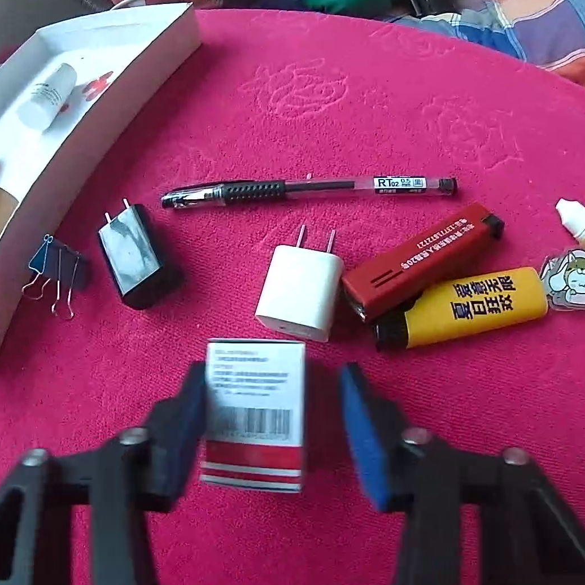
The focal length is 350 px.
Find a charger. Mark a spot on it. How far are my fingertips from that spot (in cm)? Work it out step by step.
Where the fingertips would meet: pixel (278, 373), depth ≈ 12.9 cm
Charger: pixel (295, 305), depth ≈ 11.9 cm
Ahead = object depth - fingertip depth = 11.9 - 12.9 = -1.0 cm
Right of the fingertips ≈ 0.6 cm
Down from the fingertips ≈ -2.7 cm
Distance = sqrt(ahead^2 + right^2 + down^2) = sqrt((-1.0)^2 + 0.6^2 + (-2.7)^2) = 2.9 cm
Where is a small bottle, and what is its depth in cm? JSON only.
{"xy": [47, 96], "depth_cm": 20.4}
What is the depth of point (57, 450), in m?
0.14
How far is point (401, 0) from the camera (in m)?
0.27
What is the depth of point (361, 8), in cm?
25.8
